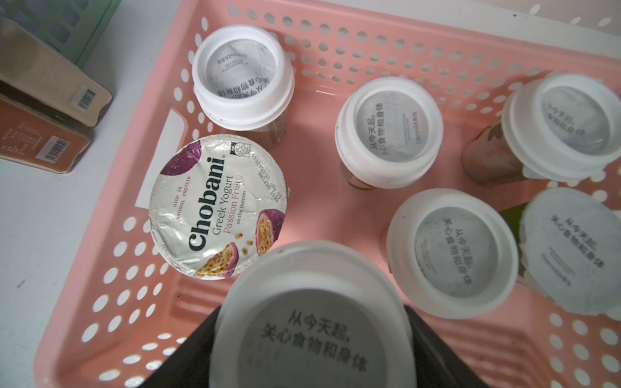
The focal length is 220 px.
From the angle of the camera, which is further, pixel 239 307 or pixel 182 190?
pixel 182 190

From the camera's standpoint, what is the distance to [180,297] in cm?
18.7

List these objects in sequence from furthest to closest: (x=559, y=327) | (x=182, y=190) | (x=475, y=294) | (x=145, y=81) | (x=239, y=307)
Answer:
(x=145, y=81)
(x=559, y=327)
(x=182, y=190)
(x=475, y=294)
(x=239, y=307)

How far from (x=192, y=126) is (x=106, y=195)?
0.226 feet

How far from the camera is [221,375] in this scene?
0.06 m

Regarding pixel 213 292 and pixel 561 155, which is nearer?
pixel 561 155

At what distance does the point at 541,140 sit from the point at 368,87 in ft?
0.39

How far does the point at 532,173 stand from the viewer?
0.503 ft

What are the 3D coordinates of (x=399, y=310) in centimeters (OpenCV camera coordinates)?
(2.9, 3.6, 7.2)

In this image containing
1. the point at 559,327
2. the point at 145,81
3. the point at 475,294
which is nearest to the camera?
the point at 475,294

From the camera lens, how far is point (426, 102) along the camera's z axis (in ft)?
0.47

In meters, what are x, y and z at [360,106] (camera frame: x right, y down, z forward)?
(0.034, -0.055, 0.148)

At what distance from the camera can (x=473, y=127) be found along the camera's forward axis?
0.742 feet

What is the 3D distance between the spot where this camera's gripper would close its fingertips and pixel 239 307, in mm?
39

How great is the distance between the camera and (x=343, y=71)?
207 millimetres

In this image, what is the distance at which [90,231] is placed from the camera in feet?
0.39

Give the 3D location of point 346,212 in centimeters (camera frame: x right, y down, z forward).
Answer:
(3.4, 1.7, 20.6)

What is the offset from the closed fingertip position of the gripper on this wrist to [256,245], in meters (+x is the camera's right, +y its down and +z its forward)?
(-0.036, -0.018, 0.048)

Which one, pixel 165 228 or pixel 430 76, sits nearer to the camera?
pixel 165 228

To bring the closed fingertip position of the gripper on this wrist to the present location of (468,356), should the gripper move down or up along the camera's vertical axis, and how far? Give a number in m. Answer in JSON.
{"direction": "down", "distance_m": 0.080}

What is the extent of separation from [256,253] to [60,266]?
0.653 feet

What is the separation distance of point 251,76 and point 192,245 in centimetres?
11.4

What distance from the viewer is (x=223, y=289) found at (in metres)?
0.19

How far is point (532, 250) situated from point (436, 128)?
0.09m

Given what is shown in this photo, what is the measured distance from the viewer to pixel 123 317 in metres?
0.14

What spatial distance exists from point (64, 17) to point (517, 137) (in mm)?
408

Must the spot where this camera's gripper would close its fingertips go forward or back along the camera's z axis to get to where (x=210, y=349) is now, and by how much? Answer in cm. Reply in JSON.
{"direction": "back", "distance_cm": 2.2}
